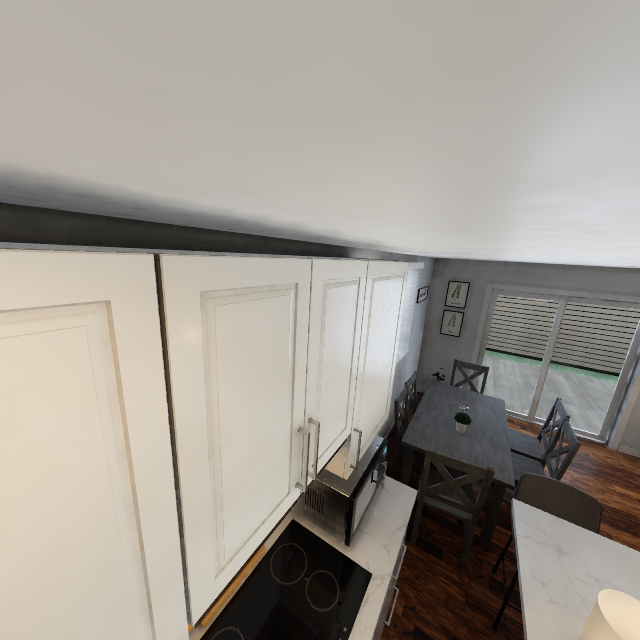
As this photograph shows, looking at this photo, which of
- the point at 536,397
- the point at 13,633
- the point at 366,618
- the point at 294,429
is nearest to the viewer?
the point at 13,633

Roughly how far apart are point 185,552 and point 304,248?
45.64 inches

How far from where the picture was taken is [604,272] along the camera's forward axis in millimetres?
3480

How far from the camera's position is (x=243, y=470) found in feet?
2.009

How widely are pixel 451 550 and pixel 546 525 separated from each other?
1065 mm

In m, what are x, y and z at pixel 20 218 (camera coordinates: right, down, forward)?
(-0.587, -0.199, 0.518)

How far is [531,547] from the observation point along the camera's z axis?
1471 millimetres

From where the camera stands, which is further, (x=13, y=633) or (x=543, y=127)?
(x=13, y=633)

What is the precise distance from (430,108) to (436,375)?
486.1 centimetres

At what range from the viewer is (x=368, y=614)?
1167mm

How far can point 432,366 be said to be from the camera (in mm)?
4861

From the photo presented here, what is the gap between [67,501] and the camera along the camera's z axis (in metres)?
0.333

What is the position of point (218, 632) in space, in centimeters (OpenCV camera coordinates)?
(-41.6, 128.0, 108.1)

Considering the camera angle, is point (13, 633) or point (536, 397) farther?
point (536, 397)

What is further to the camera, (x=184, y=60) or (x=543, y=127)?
(x=543, y=127)

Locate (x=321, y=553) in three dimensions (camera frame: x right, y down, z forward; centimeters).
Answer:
(0.8, 122.8, 138.9)

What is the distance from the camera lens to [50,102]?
12.1 centimetres

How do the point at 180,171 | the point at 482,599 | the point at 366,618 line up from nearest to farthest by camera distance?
1. the point at 180,171
2. the point at 366,618
3. the point at 482,599

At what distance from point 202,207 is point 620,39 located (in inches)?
17.33

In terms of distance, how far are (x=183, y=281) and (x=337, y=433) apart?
0.893 metres

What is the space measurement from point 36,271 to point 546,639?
2.049 metres

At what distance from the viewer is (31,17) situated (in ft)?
0.245

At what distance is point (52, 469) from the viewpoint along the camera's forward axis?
315 millimetres
